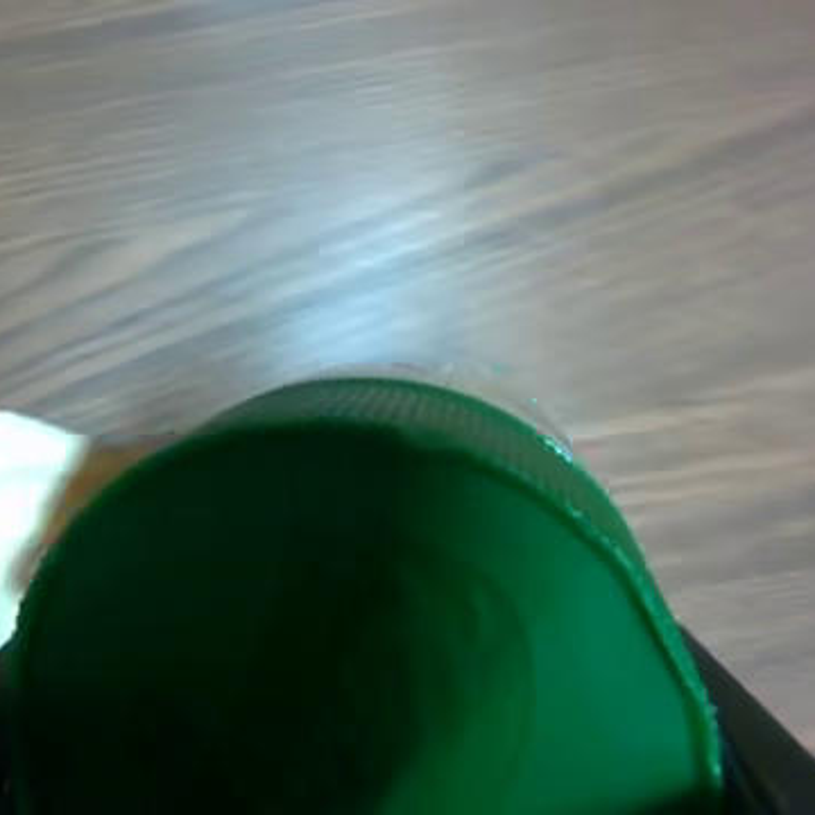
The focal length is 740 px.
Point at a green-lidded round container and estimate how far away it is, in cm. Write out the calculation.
Position in the image: (347, 625)
Edges: (30, 593), (657, 593)
Size in the image = 657 - 30 = 627 px
Real size: about 5.6 cm
Depth = focal length * real size / size in the image = 740 * 5.6 / 627 = 6.6 cm
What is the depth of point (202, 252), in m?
0.32
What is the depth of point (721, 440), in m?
0.34
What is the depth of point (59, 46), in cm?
31.1
